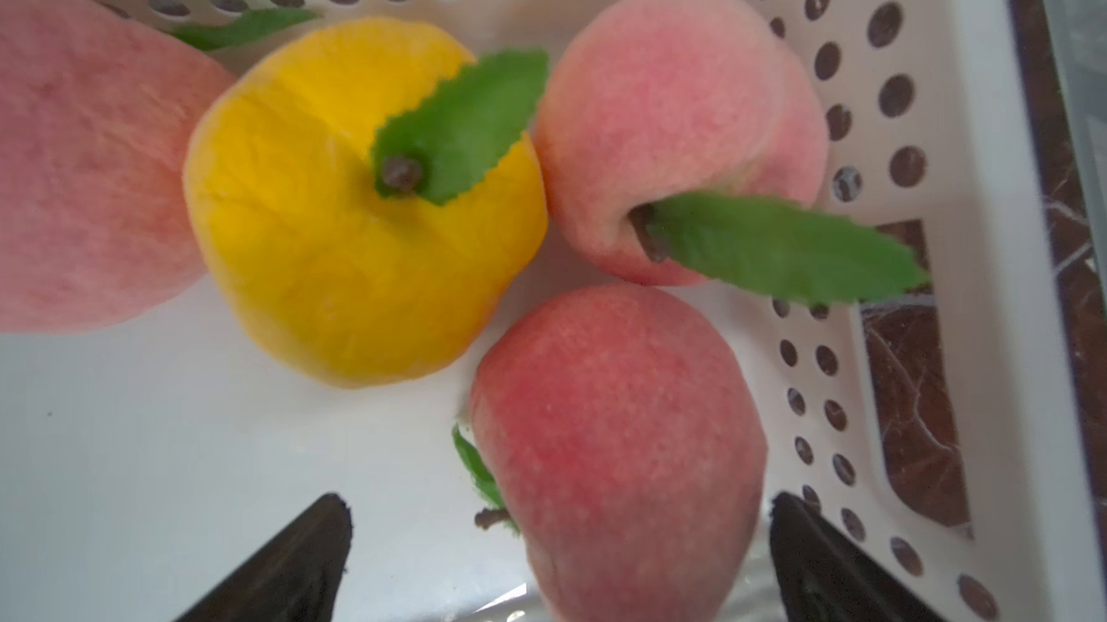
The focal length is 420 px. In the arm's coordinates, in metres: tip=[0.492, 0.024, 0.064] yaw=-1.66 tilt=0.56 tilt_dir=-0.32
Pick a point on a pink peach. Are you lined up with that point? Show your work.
Pink peach: at (618, 445)
Where the gripper would land: (558, 512)
Gap right in the picture: about 0.009 m
Gap up in the picture: about 0.018 m
Picture right, in the arm's axes = (cos(yaw), sin(yaw)) = (cos(-1.66), sin(-1.66)) = (-0.089, -0.996)
Picture up, in the arm's axes = (-sin(yaw), cos(yaw)) = (0.996, -0.089)
Move = gap right * picture right + gap up * picture up = 0.009 * (-0.089, -0.996) + 0.018 * (0.996, -0.089) = (0.017, -0.011) m
Goal = tip + move = (0.492, 0.024) + (0.017, -0.011) = (0.509, 0.013) m
Length of the move = sqrt(0.017^2 + (-0.011)^2) = 0.02025 m
Lined up (within 0.02 m)? 0.02025 >= 0.02, so no
